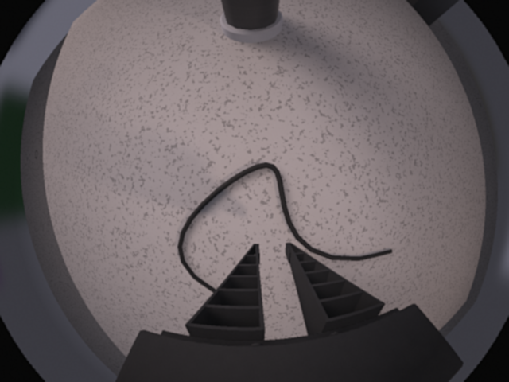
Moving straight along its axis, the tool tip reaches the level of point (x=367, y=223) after 4.0 centimeters.
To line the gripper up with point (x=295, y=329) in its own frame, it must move 16.9 centimeters down.
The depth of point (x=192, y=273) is 19.9 centimeters.
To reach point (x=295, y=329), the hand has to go right.
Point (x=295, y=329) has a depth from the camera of 20.7 centimeters.
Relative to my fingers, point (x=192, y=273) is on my left.
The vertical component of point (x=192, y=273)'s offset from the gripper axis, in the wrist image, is 6.4 centimeters down.
